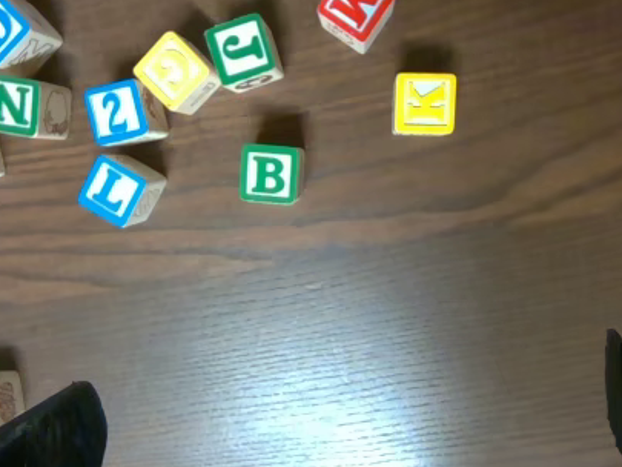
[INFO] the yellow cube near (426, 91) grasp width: 31 millimeters.
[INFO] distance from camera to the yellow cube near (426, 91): 254 millimeters.
